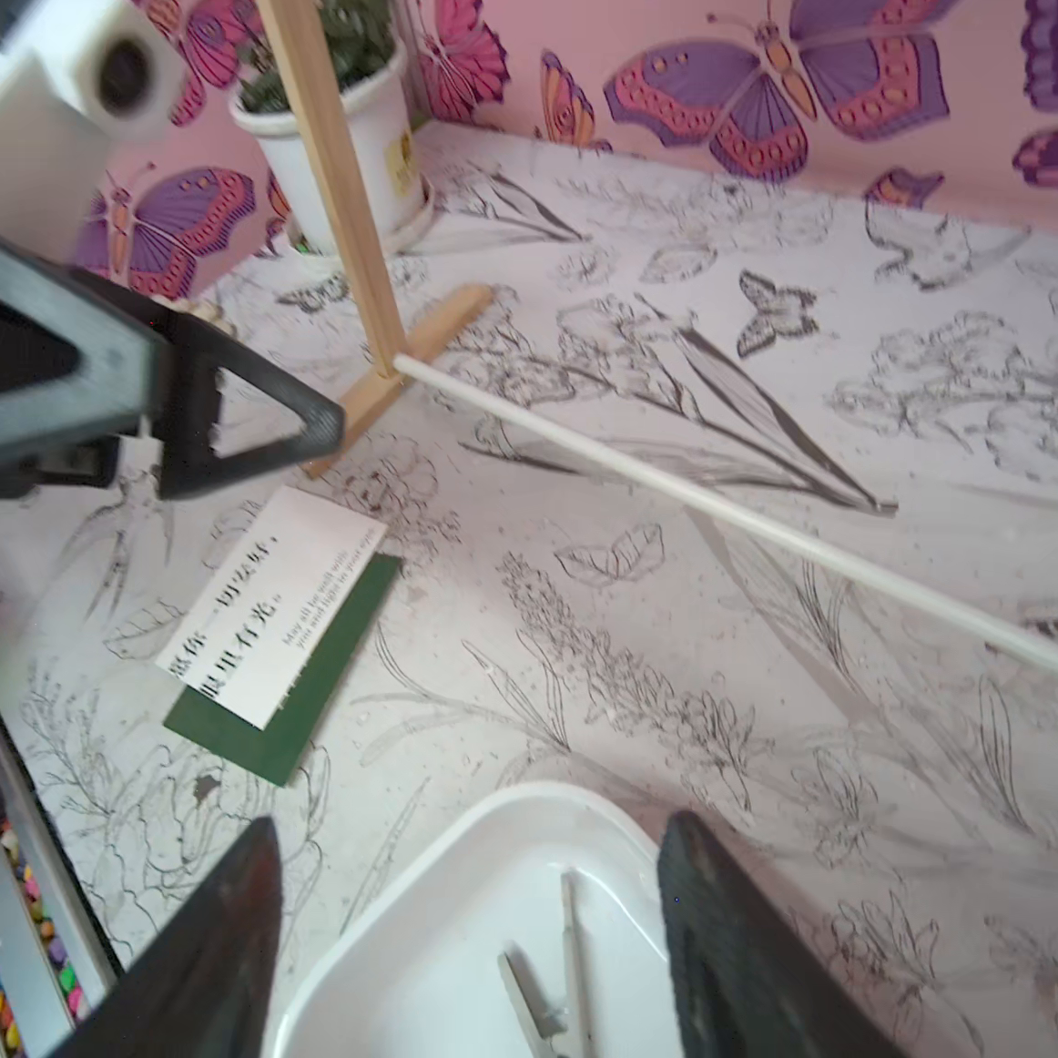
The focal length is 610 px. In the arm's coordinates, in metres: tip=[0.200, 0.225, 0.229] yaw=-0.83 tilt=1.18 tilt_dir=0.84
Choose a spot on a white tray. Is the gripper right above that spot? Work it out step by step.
White tray: at (402, 991)
Going straight down, the gripper lands at: (592, 984)
Gap right in the picture: about -0.081 m
Gap up in the picture: about -0.002 m
Picture right, in the arm's axes = (cos(yaw), sin(yaw)) = (cos(-0.83), sin(-0.83)) = (0.675, -0.738)
Picture up, in the arm's axes = (-sin(yaw), cos(yaw)) = (0.738, 0.675)
Move = gap right * picture right + gap up * picture up = -0.081 * (0.675, -0.738) + (-0.002) * (0.738, 0.675) = (-0.056, 0.058) m
Target = tip + move = (0.200, 0.225) + (-0.056, 0.058) = (0.144, 0.283) m
Length of the move = sqrt((-0.056)^2 + 0.058^2) = 0.081 m
Lined up (within 0.02 m)? 0.081 >= 0.02, so no
